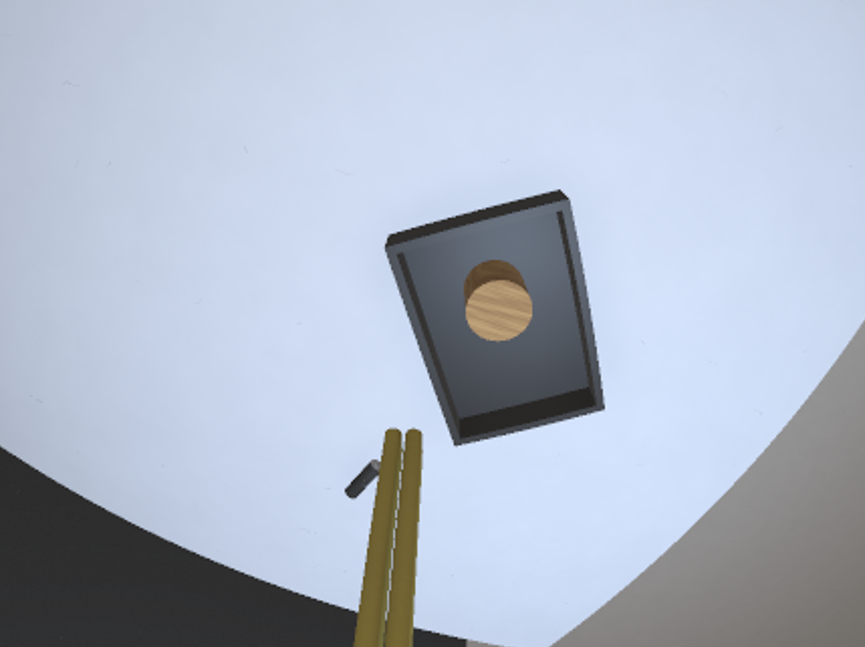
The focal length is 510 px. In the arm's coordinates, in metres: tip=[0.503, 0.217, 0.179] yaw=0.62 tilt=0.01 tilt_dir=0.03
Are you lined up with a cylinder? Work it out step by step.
Cylinder: pixel (497, 301)
Where the gripper would land: (430, 200)
Error right in the image ≈ 0.047 m
Error up in the image ≈ -0.060 m
Image right, in the arm's axes = (cos(yaw), sin(yaw)) = (cos(0.62), sin(0.62)) = (0.814, 0.581)
Image up, in the arm's axes = (-sin(yaw), cos(yaw)) = (-0.581, 0.814)
Move = error right * image right + error up * image up = 0.047 * (0.814, 0.581) + (-0.060) * (-0.581, 0.814) = (0.073, -0.022) m
Target = tip + move = (0.503, 0.217) + (0.073, -0.022) = (0.576, 0.195) m
Distance to move = sqrt(0.073^2 + (-0.022)^2) = 0.076 m
Lined up (within 0.02 m)? 0.076 >= 0.02, so no
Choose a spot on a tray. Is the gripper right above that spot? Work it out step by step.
Tray: pixel (525, 363)
Where the gripper would land: (430, 200)
Error right in the image ≈ 0.079 m
Error up in the image ≈ -0.136 m
Image right, in the arm's axes = (cos(yaw), sin(yaw)) = (cos(0.62), sin(0.62)) = (0.814, 0.581)
Image up, in the arm's axes = (-sin(yaw), cos(yaw)) = (-0.581, 0.814)
Move = error right * image right + error up * image up = 0.079 * (0.814, 0.581) + (-0.136) * (-0.581, 0.814) = (0.143, -0.065) m
Target = tip + move = (0.503, 0.217) + (0.143, -0.065) = (0.646, 0.152) m
Distance to move = sqrt(0.143^2 + (-0.065)^2) = 0.157 m
Lined up (within 0.02 m)? 0.157 >= 0.02, so no
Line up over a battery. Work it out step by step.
Battery: pixel (363, 478)
Where the gripper would land: (430, 200)
Error right in the image ≈ -0.064 m
Error up in the image ≈ -0.260 m
Image right, in the arm's axes = (cos(yaw), sin(yaw)) = (cos(0.62), sin(0.62)) = (0.814, 0.581)
Image up, in the arm's axes = (-sin(yaw), cos(yaw)) = (-0.581, 0.814)
Move = error right * image right + error up * image up = -0.064 * (0.814, 0.581) + (-0.260) * (-0.581, 0.814) = (0.099, -0.249) m
Target = tip + move = (0.503, 0.217) + (0.099, -0.249) = (0.602, -0.032) m
Distance to move = sqrt(0.099^2 + (-0.249)^2) = 0.268 m
Lined up before the move (within 0.02 m)? 0.268 >= 0.02, so no
